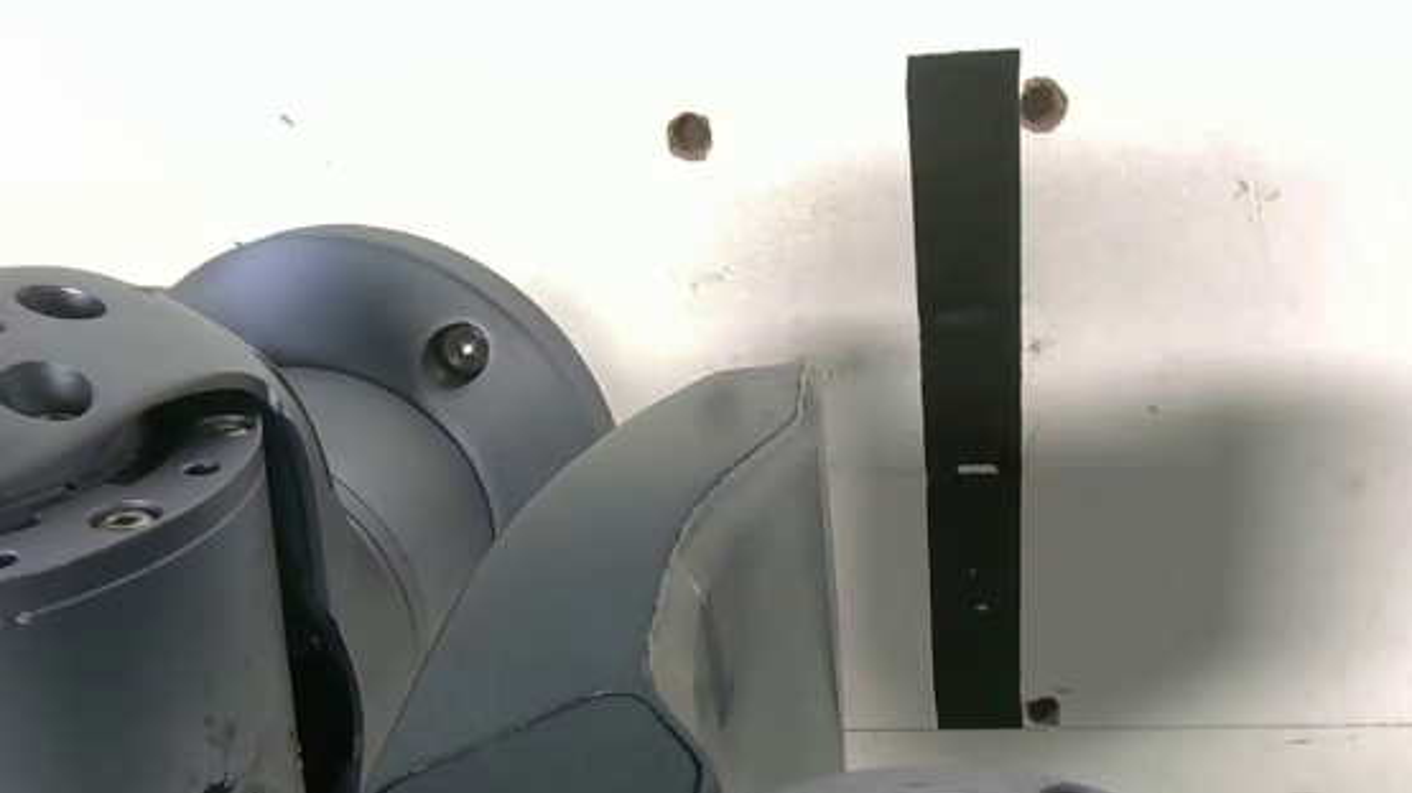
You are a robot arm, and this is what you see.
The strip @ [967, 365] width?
2.0 centimeters.
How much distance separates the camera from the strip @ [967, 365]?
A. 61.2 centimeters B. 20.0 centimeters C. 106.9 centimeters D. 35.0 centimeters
B.
